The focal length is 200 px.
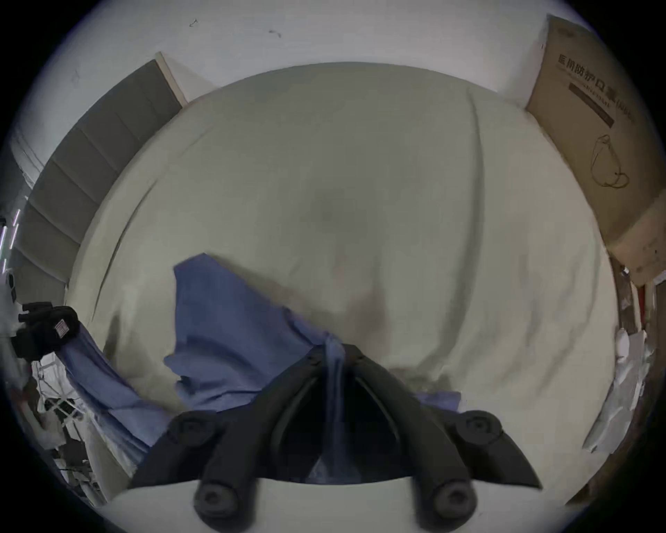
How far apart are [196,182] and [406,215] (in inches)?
10.65

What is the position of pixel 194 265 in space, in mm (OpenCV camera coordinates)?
(-128, -1, 154)

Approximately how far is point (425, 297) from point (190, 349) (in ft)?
0.636

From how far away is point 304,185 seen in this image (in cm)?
18.3

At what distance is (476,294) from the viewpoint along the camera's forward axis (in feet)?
0.414

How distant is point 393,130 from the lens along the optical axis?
0.208 metres

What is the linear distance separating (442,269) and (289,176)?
171mm

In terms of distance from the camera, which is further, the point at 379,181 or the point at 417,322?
the point at 379,181

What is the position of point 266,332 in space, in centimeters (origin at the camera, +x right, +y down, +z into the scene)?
(-4.7, 4.6, 13.1)

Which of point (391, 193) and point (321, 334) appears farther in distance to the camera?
point (391, 193)

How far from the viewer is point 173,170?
0.251 meters

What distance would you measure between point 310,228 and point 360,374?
0.121 meters

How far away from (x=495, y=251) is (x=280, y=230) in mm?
193

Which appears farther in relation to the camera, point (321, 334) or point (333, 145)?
point (333, 145)

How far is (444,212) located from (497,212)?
66mm

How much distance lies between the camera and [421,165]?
17.9cm

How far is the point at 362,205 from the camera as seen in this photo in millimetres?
166

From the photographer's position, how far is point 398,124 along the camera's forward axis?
0.702 feet

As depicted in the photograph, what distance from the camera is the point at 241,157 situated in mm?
220

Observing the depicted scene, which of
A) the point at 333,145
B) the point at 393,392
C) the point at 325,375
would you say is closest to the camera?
the point at 393,392

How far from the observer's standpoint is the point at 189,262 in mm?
156

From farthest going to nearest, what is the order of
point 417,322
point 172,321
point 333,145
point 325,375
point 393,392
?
1. point 333,145
2. point 172,321
3. point 417,322
4. point 325,375
5. point 393,392

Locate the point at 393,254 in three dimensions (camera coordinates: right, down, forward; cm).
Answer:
(4.7, -0.9, 14.6)
